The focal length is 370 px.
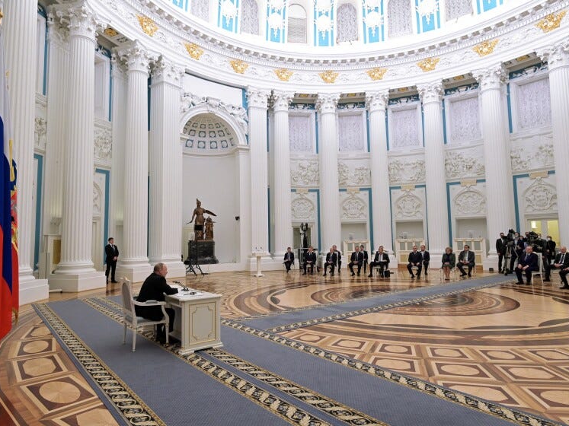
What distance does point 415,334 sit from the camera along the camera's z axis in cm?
505

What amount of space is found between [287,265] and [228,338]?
982 centimetres

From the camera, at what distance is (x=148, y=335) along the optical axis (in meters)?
4.89

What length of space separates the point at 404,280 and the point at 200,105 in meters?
9.82

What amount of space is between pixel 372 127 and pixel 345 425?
16122 mm

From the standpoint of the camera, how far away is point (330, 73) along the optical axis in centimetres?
1733

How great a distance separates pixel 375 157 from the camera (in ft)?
56.5

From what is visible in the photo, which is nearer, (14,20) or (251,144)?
(14,20)

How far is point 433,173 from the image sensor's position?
641 inches

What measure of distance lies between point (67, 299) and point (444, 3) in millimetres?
18162

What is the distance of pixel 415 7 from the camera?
1709cm

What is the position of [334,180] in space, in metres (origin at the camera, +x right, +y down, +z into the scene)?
(2.25, -1.48, 17.10)

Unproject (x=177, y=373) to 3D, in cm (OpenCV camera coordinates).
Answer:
(-101, 152, 351)

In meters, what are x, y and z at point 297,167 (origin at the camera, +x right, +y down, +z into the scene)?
(0.61, -2.14, 17.64)

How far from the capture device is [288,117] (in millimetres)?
17217

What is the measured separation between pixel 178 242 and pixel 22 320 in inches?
290

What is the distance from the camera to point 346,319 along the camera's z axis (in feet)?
19.7

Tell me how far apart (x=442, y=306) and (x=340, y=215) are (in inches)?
432

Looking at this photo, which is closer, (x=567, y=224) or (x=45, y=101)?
(x=45, y=101)

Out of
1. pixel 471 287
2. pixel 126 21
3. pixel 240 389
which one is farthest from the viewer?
pixel 126 21

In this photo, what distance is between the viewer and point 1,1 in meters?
6.91

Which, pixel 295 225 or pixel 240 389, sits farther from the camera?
pixel 295 225

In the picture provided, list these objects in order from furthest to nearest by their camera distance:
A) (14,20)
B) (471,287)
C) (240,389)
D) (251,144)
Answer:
(251,144) > (471,287) > (14,20) > (240,389)
